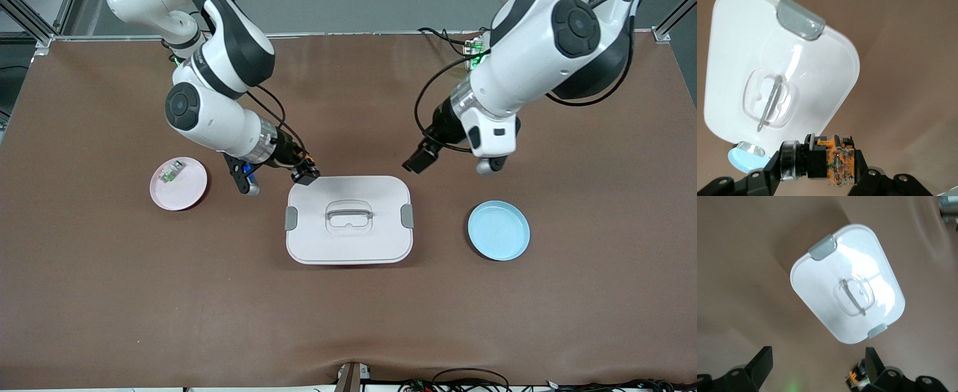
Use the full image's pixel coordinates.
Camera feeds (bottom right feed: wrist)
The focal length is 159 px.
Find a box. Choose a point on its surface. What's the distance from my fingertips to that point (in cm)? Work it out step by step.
Where the fingertips would meet: at (818, 355), depth ≈ 16.4 cm
Box: at (816, 290), depth ≈ 40.3 cm
Ahead = object depth - fingertip depth = 40.3 - 16.4 = 23.9 cm
Right of the fingertips ≈ -2.2 cm
Down from the fingertips ≈ -7.6 cm
Distance = √(ahead² + right² + down²) = √(23.9² + (-2.2)² + (-7.6)²) = 25.2 cm
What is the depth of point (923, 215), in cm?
50.7
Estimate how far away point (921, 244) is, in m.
0.551
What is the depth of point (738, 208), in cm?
42.7
